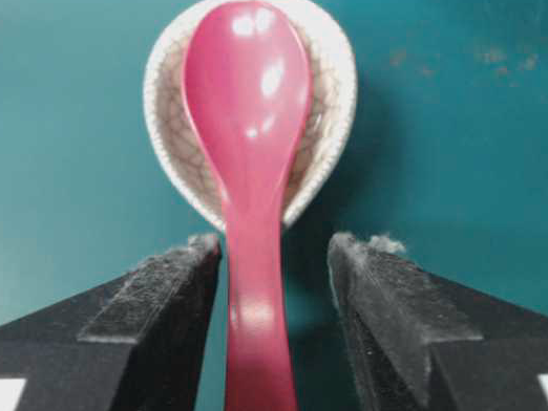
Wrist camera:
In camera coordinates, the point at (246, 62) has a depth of 8.1 inches.
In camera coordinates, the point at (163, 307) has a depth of 4.3 inches.
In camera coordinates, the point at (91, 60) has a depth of 9.6 inches.
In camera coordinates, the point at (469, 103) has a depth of 8.8 inches.
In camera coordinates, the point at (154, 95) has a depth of 7.9 inches.
